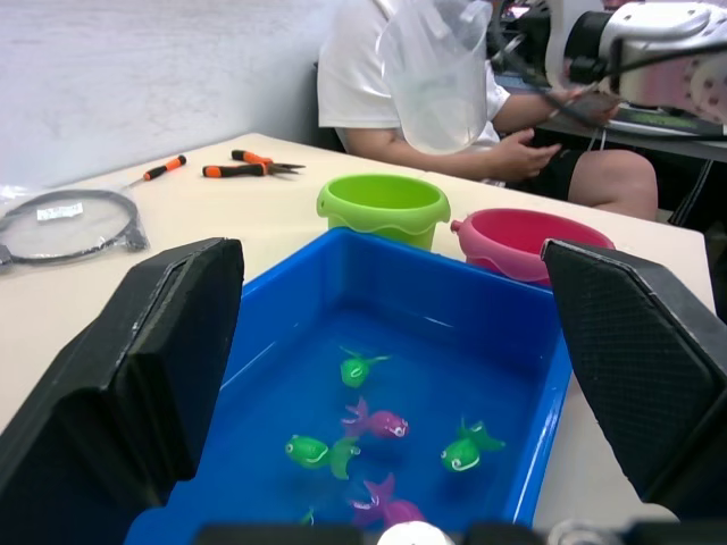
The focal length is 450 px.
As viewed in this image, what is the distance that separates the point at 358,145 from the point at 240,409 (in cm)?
68.8

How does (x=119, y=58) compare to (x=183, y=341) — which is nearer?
(x=183, y=341)

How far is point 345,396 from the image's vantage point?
11.02 inches

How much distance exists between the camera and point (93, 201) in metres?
0.549

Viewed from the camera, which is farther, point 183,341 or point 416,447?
point 416,447

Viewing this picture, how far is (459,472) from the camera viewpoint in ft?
0.761

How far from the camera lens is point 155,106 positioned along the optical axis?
700 mm

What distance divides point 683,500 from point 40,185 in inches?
28.70

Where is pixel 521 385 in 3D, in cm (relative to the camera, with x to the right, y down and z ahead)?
(10.6, 7.4, 29.1)

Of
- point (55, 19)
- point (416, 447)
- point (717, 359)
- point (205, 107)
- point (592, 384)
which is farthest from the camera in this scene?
point (205, 107)

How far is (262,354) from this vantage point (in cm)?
29.9

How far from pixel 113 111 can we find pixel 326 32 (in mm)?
508

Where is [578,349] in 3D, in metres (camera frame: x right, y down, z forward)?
(0.042, 0.014, 0.084)

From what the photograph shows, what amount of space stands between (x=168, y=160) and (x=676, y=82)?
0.676 m

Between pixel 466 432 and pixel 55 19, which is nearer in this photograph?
pixel 466 432

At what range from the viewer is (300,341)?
32.5 cm

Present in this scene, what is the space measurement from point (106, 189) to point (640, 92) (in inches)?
24.18

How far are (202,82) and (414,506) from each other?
2.488 feet

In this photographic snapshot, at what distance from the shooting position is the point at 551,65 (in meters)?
0.335

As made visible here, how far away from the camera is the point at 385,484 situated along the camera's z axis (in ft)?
0.743

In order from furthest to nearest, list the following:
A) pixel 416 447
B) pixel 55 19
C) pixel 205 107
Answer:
pixel 205 107 → pixel 55 19 → pixel 416 447

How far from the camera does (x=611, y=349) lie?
73 millimetres

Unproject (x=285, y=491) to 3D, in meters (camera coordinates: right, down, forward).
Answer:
(-0.038, 0.109, 0.222)
